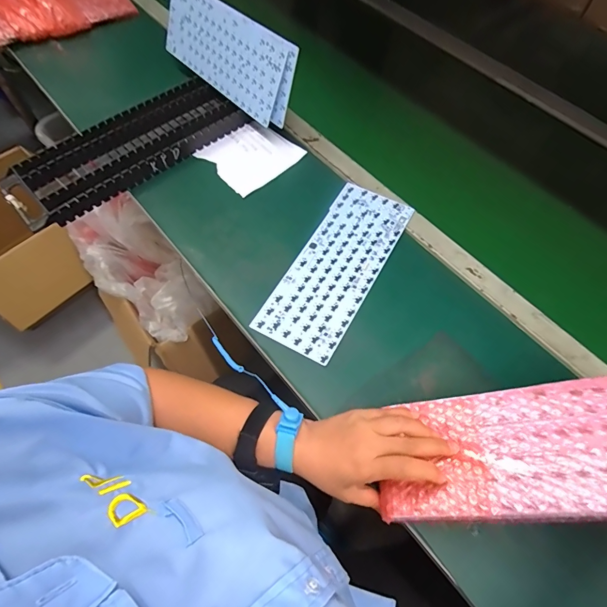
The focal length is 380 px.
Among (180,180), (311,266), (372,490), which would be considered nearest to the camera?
(372,490)

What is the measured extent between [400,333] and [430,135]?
1095mm

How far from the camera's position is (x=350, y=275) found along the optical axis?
22.26 inches

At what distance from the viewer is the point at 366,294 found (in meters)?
0.549

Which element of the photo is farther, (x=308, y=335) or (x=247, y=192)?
(x=247, y=192)

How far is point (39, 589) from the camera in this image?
0.523 feet

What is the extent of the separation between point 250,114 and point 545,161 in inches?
41.37

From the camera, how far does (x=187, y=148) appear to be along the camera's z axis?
0.688 meters

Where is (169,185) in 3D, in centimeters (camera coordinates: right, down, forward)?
(-21.9, -19.1, 64.1)

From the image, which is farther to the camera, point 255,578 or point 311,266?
point 311,266

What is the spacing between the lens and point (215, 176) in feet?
2.156

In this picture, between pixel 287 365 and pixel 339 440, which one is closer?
pixel 339 440

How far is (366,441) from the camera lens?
0.376 meters

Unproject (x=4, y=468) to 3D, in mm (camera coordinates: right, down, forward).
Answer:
(-168, 93, 209)

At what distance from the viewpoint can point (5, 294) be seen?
1145mm

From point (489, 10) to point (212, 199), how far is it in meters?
1.026

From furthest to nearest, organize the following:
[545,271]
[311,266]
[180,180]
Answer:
1. [545,271]
2. [180,180]
3. [311,266]

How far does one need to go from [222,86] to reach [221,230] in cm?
31.3

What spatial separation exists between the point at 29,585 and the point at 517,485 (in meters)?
0.369

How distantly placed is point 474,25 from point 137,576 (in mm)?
1455

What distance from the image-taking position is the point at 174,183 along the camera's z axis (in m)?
0.643

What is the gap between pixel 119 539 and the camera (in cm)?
21.2

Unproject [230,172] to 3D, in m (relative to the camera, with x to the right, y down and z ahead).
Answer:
(-0.124, -0.224, 0.673)
